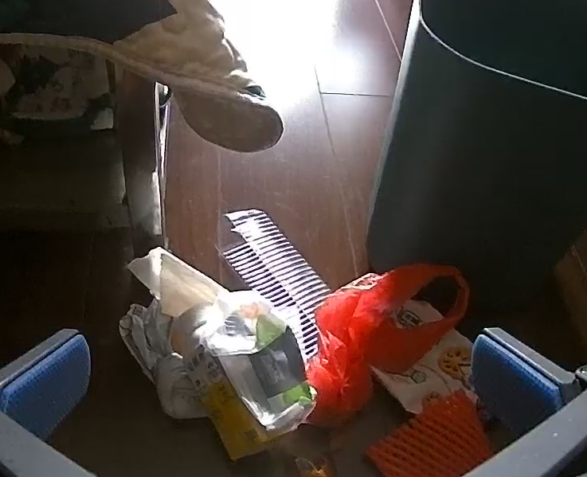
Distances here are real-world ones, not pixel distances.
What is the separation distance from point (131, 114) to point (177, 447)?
0.889 ft

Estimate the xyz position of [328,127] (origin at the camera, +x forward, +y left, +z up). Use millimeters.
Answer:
(757, -45, 143)

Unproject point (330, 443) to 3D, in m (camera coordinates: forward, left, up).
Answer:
(0.487, -0.032, -0.174)

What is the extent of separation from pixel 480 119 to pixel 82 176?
33.5 centimetres

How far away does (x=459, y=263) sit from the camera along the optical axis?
53.3 cm

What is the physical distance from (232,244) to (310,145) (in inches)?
7.67

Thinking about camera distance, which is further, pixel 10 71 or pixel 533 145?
pixel 10 71

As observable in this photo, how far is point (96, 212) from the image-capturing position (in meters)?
0.496

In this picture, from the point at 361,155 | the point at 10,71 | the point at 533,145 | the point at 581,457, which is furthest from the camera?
the point at 361,155

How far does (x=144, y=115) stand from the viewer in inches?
16.86

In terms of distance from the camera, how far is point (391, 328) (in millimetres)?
520

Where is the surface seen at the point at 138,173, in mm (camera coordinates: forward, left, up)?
(468, 125, 51)

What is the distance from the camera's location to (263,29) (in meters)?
0.893

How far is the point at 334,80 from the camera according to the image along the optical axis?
82.6cm

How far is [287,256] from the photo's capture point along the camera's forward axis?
593mm

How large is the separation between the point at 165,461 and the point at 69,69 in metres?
0.366

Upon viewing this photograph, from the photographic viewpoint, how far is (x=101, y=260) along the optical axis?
1.869ft

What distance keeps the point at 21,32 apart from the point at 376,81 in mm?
592

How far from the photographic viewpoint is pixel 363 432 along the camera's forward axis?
19.53 inches

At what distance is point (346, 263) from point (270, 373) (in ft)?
0.645

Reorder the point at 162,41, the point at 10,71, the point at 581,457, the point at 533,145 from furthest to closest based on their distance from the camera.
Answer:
the point at 10,71
the point at 533,145
the point at 162,41
the point at 581,457

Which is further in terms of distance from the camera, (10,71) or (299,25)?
(299,25)

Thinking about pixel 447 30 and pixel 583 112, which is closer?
pixel 583 112
